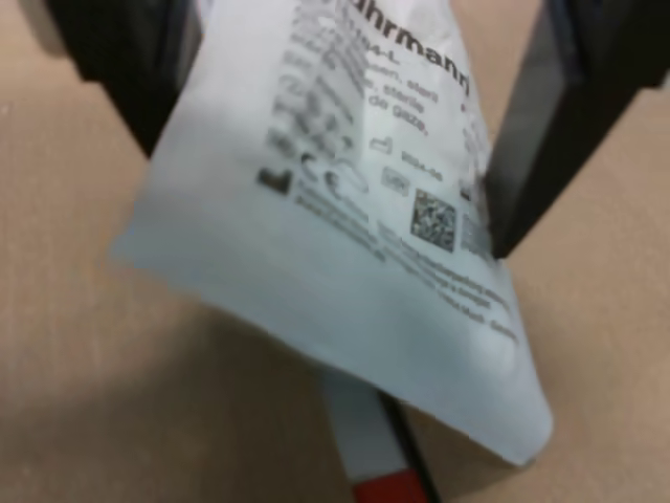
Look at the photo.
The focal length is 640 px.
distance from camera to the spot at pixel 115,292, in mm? Roughly 117 mm from the viewpoint.
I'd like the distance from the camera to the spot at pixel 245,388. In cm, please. Somewhere near 10.8 cm.
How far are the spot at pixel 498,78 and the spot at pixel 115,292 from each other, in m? Just about 0.123 m.
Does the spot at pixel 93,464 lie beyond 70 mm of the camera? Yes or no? yes
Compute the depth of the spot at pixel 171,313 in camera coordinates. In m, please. Estimated at 0.116 m.
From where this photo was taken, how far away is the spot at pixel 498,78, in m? I'd estimate 0.184 m.
